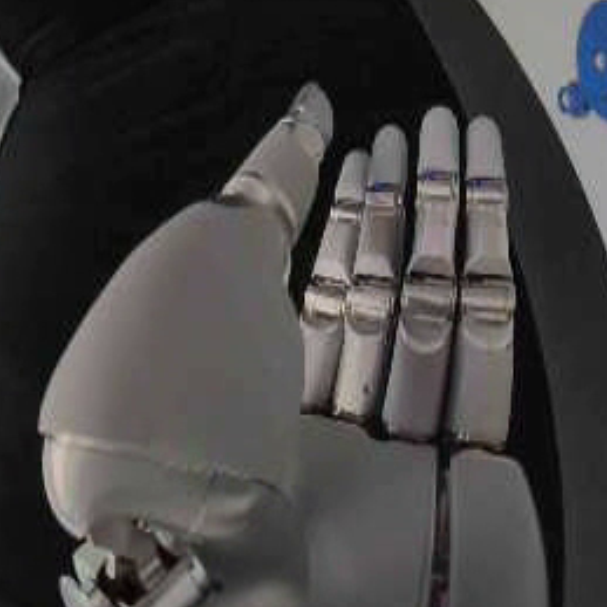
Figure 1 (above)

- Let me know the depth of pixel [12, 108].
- 115.2 cm
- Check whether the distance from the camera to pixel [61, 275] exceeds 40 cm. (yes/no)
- yes
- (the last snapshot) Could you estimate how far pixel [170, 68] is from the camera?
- 85.5 cm
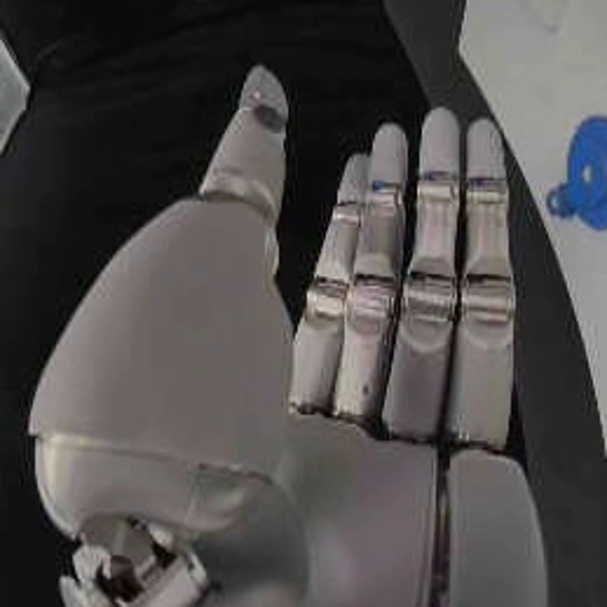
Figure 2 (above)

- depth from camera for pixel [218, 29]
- 98.1 cm
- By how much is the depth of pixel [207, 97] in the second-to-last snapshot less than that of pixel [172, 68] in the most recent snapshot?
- 17.8 cm
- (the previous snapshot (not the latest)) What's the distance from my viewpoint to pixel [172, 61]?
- 85.9 cm
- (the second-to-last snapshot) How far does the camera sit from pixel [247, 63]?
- 78.1 cm
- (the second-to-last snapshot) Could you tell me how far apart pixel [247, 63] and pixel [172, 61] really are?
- 30.0 cm
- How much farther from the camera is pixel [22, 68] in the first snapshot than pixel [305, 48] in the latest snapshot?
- 22.4 cm
